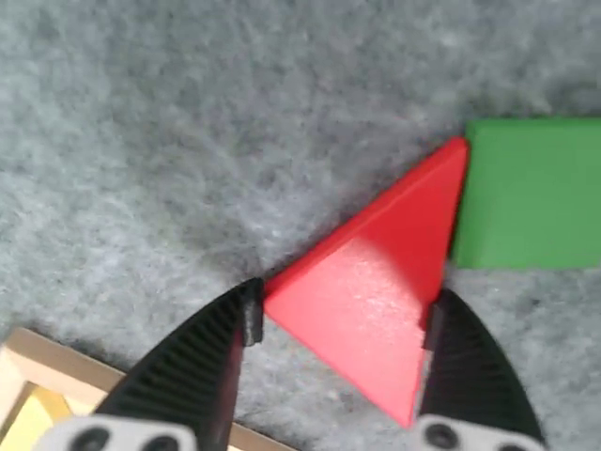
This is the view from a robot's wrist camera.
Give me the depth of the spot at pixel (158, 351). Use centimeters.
About 9.3 cm from the camera.

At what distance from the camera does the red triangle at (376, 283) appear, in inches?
Around 4.2 in.

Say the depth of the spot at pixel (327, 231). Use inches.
I'd estimate 4.4 in.

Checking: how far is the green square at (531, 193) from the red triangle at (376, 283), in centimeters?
Just about 4.0 cm.

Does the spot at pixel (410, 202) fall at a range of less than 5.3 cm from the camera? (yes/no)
no

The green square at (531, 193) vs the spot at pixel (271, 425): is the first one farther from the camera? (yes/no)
no

